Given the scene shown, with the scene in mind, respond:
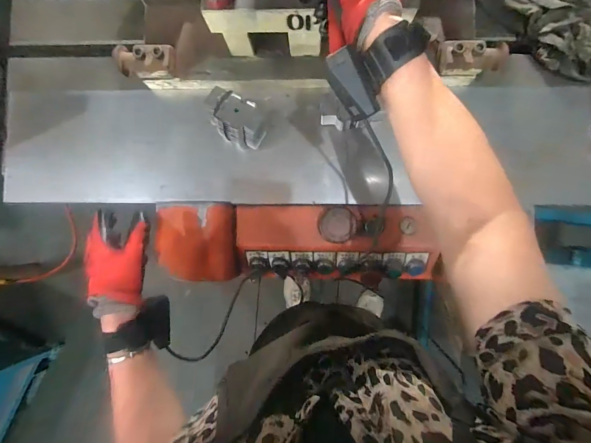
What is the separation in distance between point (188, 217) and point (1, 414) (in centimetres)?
147.8

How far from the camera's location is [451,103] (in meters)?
0.311

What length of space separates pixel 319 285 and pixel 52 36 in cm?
113.2

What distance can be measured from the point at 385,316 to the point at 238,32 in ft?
3.850

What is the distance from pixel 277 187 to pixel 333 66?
0.284 meters

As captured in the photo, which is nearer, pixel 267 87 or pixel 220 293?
pixel 267 87

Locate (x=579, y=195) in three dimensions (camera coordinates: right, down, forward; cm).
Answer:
(46.3, -4.2, 54.4)

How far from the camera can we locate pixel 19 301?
54.03 inches

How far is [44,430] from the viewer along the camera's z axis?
148.2cm

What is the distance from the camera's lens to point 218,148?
0.580 metres

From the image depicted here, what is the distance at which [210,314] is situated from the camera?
4.440ft

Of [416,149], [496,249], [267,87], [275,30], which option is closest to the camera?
[496,249]

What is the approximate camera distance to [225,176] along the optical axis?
1.917ft

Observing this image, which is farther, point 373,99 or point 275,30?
point 275,30

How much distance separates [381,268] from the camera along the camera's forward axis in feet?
1.915

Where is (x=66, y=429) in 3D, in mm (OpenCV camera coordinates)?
(-1056, 959, 1533)

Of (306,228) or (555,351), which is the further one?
(306,228)

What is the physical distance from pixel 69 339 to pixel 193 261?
133.8cm

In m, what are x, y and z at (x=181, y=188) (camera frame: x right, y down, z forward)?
(-0.200, -0.058, 0.585)

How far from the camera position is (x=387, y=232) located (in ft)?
1.859

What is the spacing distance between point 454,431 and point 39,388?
182.6cm

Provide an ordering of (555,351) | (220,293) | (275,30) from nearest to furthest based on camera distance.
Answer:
(555,351) → (275,30) → (220,293)

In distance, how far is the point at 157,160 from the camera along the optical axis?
587mm
